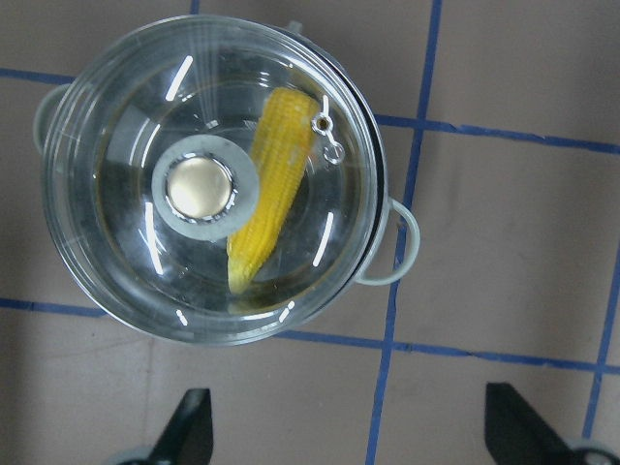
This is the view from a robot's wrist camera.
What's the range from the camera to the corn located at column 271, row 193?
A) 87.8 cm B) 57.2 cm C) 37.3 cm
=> C
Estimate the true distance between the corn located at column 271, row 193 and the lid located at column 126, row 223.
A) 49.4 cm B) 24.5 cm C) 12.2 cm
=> C
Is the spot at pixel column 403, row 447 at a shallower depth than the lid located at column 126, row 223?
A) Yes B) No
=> B
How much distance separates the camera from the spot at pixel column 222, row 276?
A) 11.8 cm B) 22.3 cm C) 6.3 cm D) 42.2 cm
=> D
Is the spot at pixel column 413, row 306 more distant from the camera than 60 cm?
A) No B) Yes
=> A
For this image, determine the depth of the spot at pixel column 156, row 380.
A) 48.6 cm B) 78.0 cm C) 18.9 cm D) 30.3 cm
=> A
